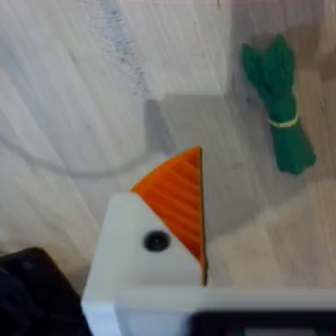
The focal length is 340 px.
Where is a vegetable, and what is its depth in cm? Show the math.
Position in the image: (278, 116)
Endpoints: (264, 48), (301, 172)
Apparent span = √((301 - 264)² + (172 - 48)²) = 129 px
Physical span ≈ 9.5 cm
Depth = focal length × physical span / apparent span = 340 × 9.5 / 129 = 25.0 cm
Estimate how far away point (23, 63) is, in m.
0.243
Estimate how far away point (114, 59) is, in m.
0.242
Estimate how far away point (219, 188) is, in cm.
27.7
